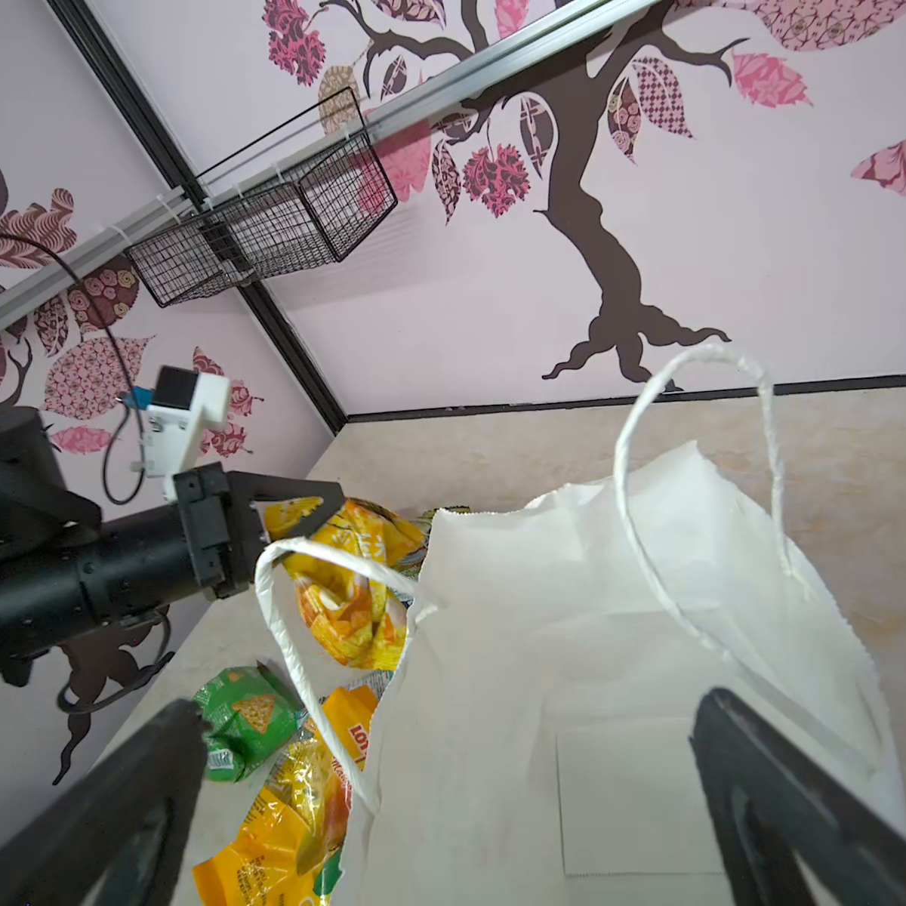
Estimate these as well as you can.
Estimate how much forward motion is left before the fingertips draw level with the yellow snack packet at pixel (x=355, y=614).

Still 19.8 cm.

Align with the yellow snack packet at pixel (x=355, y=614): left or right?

My answer: left.

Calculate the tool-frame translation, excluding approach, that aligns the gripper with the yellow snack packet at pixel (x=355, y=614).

It's 6.1 cm left and 17.7 cm down.

